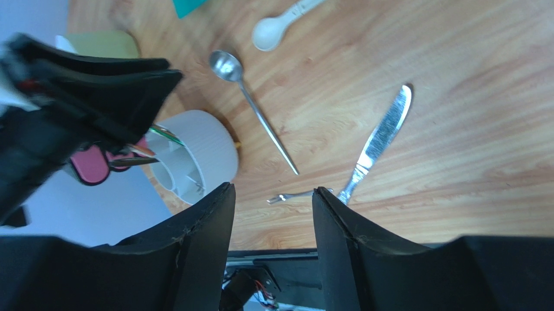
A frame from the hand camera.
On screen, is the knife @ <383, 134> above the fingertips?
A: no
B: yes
B
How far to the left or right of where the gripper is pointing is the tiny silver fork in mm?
Right by 17 mm.
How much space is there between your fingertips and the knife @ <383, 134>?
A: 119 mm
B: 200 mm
B
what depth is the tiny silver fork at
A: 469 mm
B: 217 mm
A
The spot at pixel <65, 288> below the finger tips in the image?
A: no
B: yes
B
